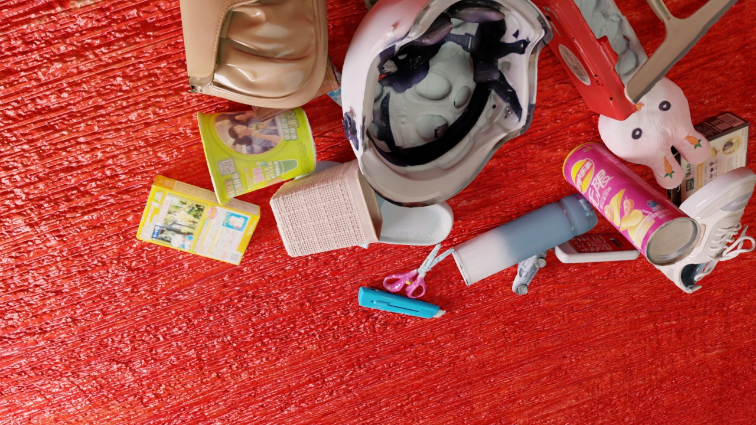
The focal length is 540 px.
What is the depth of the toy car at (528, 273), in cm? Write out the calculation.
Edge pixels: (545, 251), (516, 293)
Actual size across the line of sight ≈ 8.2 cm
Size in pixels = √((545 - 516)² + (293 - 251)²) = 51 px
Depth = focal length × actual size / size in pixels = 540 × 8.2 / 51 = 86.8 cm
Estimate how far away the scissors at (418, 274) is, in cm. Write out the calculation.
Edge pixels: (388, 290), (453, 248)
Actual size across the line of sight ≈ 12.0 cm
Size in pixels = √((453 - 388)² + (290 - 248)²) = 77 px
Depth = focal length × actual size / size in pixels = 540 × 12.0 / 77 = 84.2 cm
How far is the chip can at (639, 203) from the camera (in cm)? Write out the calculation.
Edge pixels: (574, 148), (687, 255)
Actual size across the line of sight ≈ 20.6 cm
Size in pixels = √((687 - 574)² + (255 - 148)²) = 156 px
Depth = focal length × actual size / size in pixels = 540 × 20.6 / 156 = 71.3 cm
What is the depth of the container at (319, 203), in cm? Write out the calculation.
Edge pixels: (278, 230), (376, 197)
Actual size across the line of sight ≈ 12.4 cm
Size in pixels = √((376 - 278)² + (230 - 197)²) = 103 px
Depth = focal length × actual size / size in pixels = 540 × 12.4 / 103 = 65.0 cm
